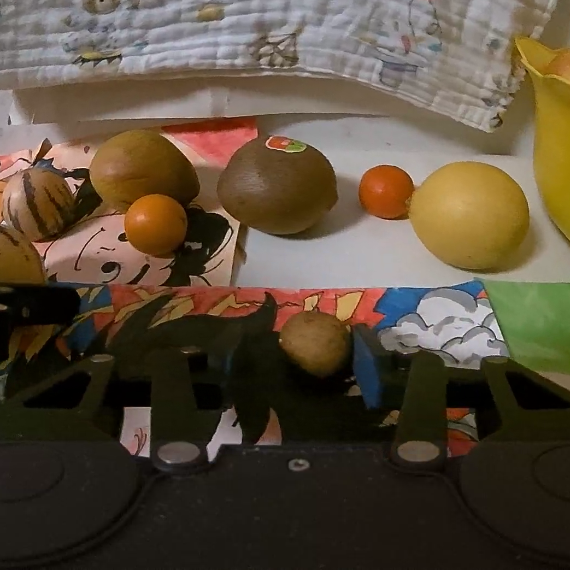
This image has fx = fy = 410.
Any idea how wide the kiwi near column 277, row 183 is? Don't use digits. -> Six centimetres.
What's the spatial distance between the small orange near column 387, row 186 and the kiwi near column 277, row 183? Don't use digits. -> Seven centimetres.
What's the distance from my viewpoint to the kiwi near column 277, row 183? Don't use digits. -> Twenty-one centimetres.
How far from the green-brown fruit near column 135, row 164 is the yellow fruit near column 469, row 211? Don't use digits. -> Nineteen centimetres.
